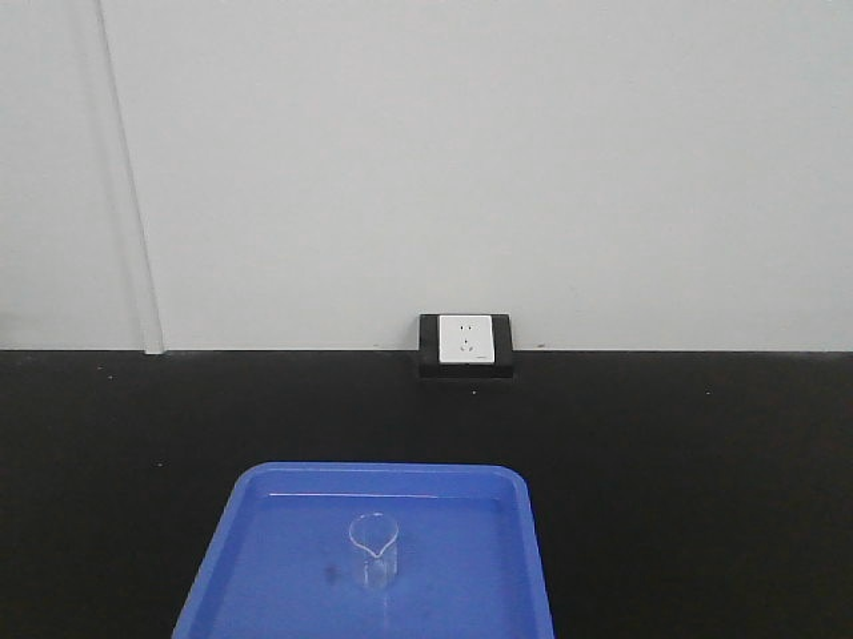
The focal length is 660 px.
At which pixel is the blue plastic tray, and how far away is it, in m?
(287, 530), 0.725 m
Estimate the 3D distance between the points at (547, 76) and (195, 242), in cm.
58.2
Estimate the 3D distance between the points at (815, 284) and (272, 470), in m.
0.874
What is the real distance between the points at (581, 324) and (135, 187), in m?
0.725
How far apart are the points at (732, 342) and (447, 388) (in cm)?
49.4
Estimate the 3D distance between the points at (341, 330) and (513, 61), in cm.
49.0
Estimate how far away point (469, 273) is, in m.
1.046
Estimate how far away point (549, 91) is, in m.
0.925
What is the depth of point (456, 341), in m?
1.021
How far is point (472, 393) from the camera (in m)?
0.994
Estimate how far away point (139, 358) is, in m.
1.078
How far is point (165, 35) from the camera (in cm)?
90.0
